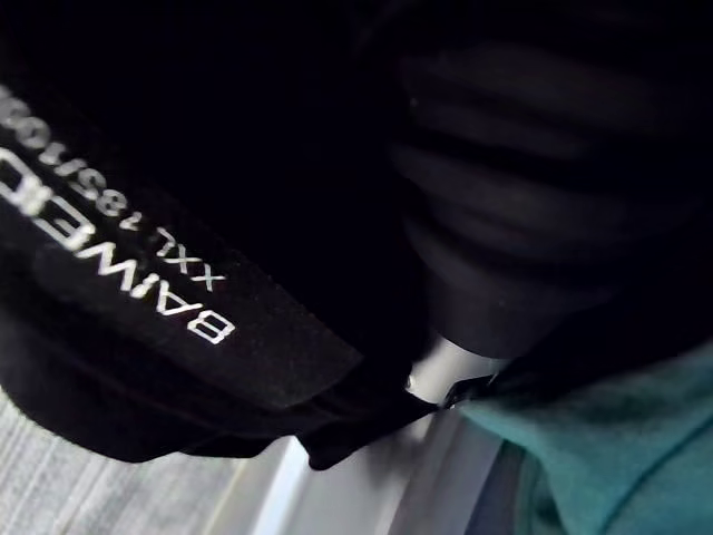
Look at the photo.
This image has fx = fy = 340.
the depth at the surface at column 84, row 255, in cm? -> About 5.1 cm.
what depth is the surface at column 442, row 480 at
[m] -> Somewhere near 0.100 m.
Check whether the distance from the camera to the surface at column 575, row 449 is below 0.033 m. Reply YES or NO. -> NO
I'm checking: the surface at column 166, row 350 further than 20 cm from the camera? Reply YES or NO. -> NO
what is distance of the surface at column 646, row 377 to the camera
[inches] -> That's 3.0 in.
